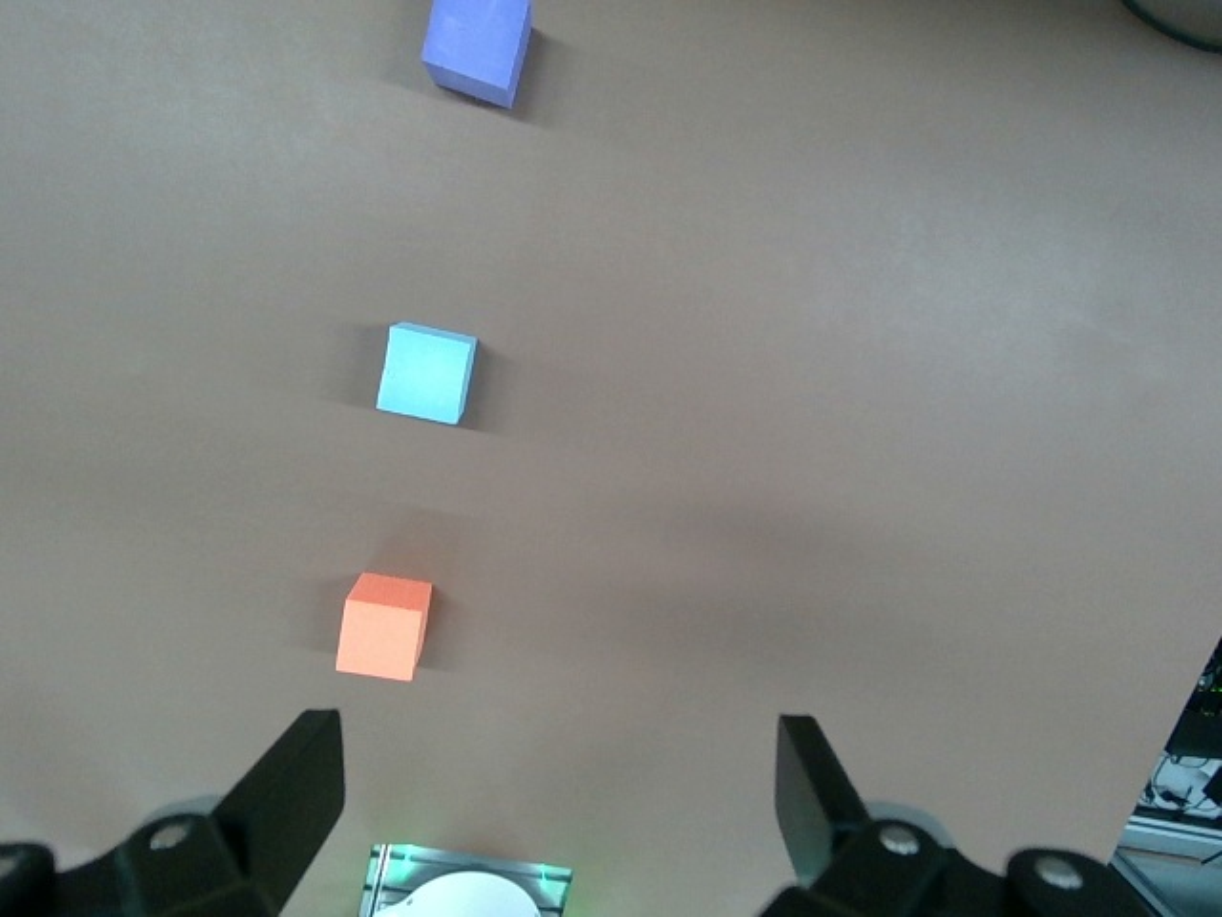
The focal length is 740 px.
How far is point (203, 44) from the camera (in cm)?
52.6
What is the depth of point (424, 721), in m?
0.675
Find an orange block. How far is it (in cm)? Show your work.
Pixel: (388, 606)
Edge pixels: (375, 675), (392, 577)
Apparent size = sqrt((392 - 375)^2 + (675 - 577)^2) = 99 px
Physical size: about 8.1 cm
Depth = focal length * physical size / apparent size = 740 * 8.1 / 99 = 60.5 cm
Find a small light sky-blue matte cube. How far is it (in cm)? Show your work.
Pixel: (426, 373)
Edge pixels: (417, 417), (435, 329)
Apparent size = sqrt((435 - 417)^2 + (417 - 329)^2) = 90 px
Physical size: about 6.6 cm
Depth = focal length * physical size / apparent size = 740 * 6.6 / 90 = 54.3 cm
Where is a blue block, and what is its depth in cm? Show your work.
Pixel: (472, 56)
Edge pixels: (426, 33), (525, 55)
Apparent size = sqrt((525 - 426)^2 + (55 - 33)^2) = 101 px
Physical size: about 6.6 cm
Depth = focal length * physical size / apparent size = 740 * 6.6 / 101 = 48.4 cm
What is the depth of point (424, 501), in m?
0.625
